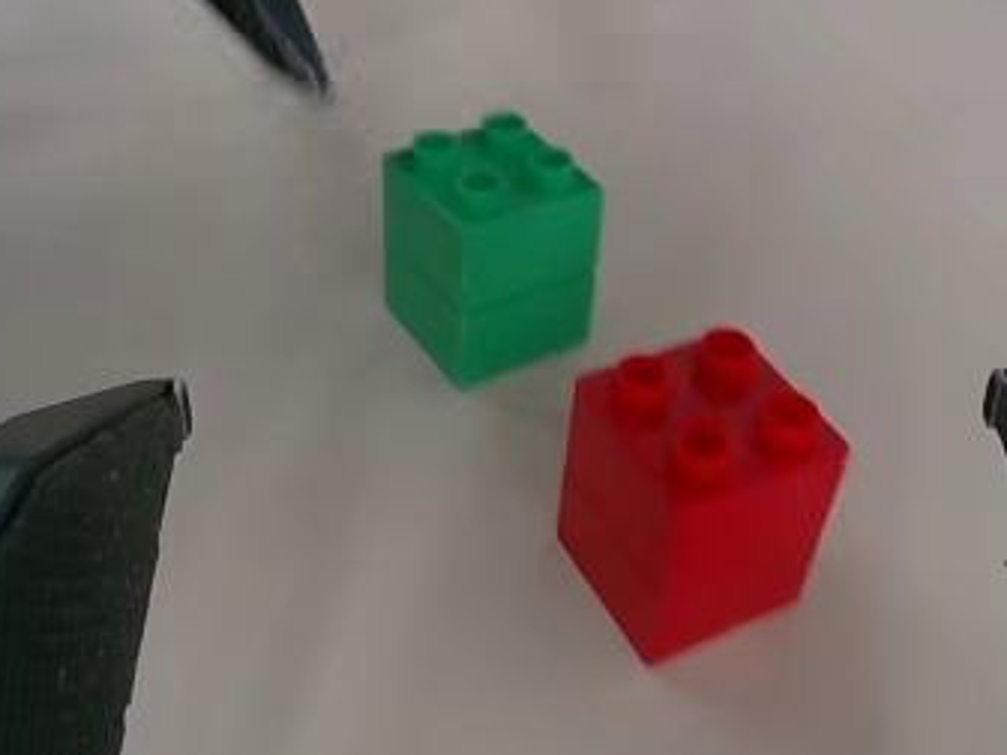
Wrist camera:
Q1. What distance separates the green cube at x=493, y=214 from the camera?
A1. About 22.0 cm from the camera.

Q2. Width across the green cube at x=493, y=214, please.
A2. 4.3 cm wide.

